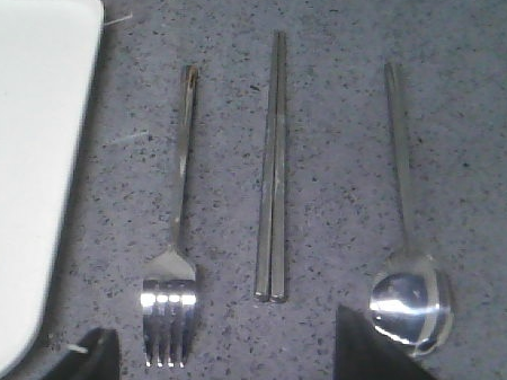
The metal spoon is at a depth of 25.6 cm.
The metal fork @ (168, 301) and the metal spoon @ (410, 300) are 11.1 cm apart.
